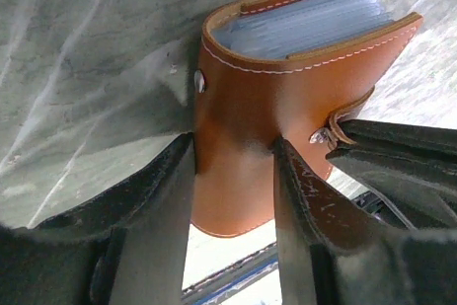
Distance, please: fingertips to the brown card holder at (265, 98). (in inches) Roughly 1.4 in
